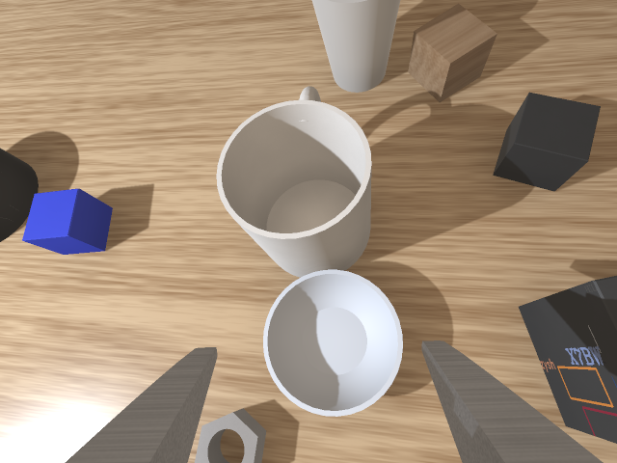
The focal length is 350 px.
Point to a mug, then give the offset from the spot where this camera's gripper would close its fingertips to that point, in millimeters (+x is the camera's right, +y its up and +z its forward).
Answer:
(300, 184), offset (-11, 80, 176)

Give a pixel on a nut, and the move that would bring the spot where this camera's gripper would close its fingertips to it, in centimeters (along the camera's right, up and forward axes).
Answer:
[241, 425], offset (-4.7, -8.5, 10.5)

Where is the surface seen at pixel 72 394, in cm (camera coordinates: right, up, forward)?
(-18.3, -12.6, 27.0)

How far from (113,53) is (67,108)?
81mm

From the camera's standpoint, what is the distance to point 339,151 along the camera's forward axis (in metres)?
0.240

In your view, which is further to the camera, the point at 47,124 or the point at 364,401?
the point at 47,124

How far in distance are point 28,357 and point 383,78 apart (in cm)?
38.9

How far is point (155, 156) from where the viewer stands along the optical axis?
0.336 metres

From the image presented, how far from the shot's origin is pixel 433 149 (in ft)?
0.956

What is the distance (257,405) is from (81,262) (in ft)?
0.660

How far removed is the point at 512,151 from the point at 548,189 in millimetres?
51

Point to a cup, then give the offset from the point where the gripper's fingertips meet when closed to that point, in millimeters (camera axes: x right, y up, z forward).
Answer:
(357, 40), offset (33, 184, 143)

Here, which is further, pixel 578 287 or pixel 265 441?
pixel 265 441

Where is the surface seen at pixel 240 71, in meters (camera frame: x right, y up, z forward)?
(-0.069, 0.163, 0.356)

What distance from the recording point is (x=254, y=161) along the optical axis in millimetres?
237

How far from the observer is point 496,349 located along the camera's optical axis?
0.234 m

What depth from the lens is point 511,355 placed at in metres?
0.231

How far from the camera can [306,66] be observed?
345mm

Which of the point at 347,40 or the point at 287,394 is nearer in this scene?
the point at 287,394

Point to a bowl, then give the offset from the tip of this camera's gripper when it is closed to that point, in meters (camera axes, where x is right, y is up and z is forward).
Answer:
(333, 342), offset (0.014, -0.039, 0.129)

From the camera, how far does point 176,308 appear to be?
0.919 feet

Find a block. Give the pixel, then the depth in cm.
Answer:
(547, 141), 23.1 cm
